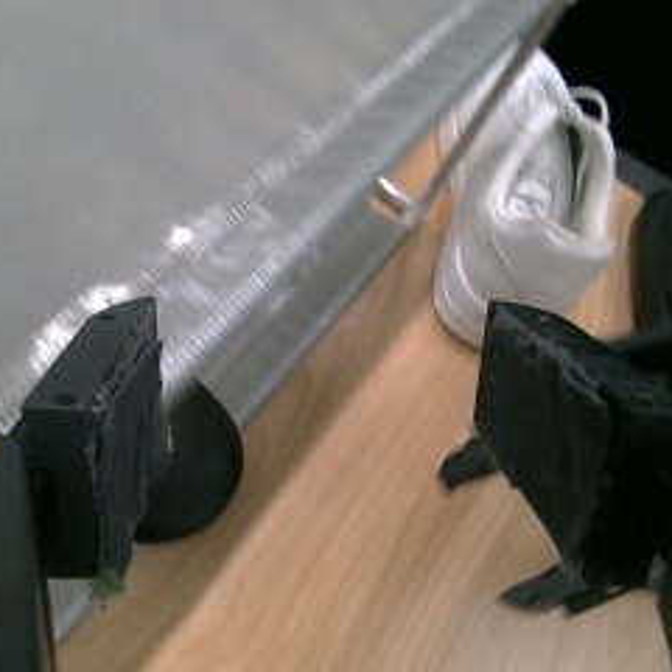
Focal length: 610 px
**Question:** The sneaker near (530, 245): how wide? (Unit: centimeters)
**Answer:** about 16.7cm

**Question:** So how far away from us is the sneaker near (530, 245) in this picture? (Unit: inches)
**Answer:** about 13.1in

